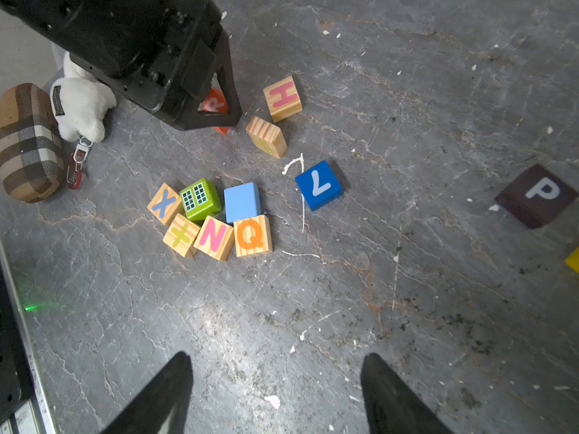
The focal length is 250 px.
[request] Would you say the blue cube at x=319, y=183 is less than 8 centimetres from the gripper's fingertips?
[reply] no
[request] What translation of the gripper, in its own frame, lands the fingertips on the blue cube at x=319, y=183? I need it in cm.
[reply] In the end effector's own frame, reaching the blue cube at x=319, y=183 takes a move of 3.1 centimetres to the right, 2.2 centimetres up and 13.5 centimetres forward.
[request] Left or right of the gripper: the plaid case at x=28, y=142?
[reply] Left, that's it.
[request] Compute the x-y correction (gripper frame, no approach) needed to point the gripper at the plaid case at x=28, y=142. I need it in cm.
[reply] Go 29.0 centimetres to the left and 3.7 centimetres up.
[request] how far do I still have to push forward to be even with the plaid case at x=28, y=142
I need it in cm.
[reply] 22.6 centimetres.
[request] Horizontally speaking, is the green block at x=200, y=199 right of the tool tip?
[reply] no
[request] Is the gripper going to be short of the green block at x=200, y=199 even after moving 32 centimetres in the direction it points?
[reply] no
